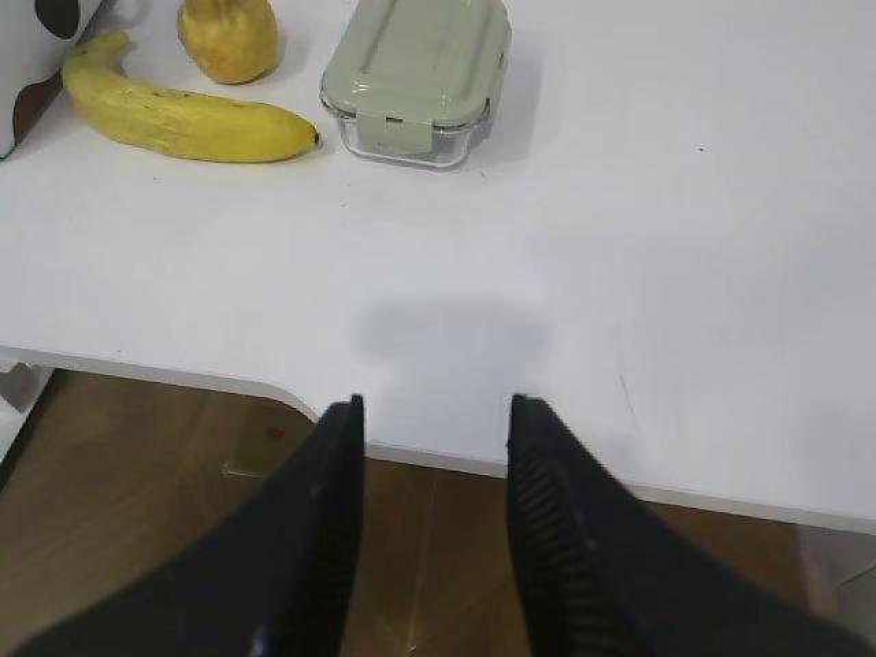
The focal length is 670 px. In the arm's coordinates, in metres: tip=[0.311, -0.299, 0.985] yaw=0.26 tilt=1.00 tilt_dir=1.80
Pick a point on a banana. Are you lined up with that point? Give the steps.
Banana: at (184, 123)
Spot straight below the gripper: (403, 612)
Offset right in the picture ~ -0.139 m
Offset up in the picture ~ 0.276 m
Picture right, in the arm's axes = (cos(yaw), sin(yaw)) = (cos(0.26), sin(0.26)) = (0.966, 0.257)
Picture up, in the arm's axes = (-sin(yaw), cos(yaw)) = (-0.257, 0.966)
Move = offset right * picture right + offset up * picture up = -0.139 * (0.966, 0.257) + 0.276 * (-0.257, 0.966) = (-0.205, 0.231) m
New position = tip + move = (0.311, -0.299) + (-0.205, 0.231) = (0.106, -0.068) m
Distance to move = sqrt((-0.205)**2 + 0.231**2) = 0.309 m
Lined up (within 0.02 m)? 0.309 >= 0.02, so no
